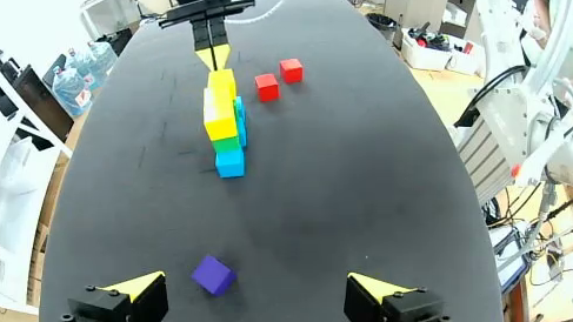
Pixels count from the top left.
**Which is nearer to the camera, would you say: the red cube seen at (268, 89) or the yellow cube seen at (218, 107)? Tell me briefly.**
Looks like the yellow cube.

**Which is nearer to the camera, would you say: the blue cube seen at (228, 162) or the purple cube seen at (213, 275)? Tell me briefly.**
Looks like the purple cube.

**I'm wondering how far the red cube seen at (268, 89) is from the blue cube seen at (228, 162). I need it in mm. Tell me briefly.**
Around 145 millimetres.

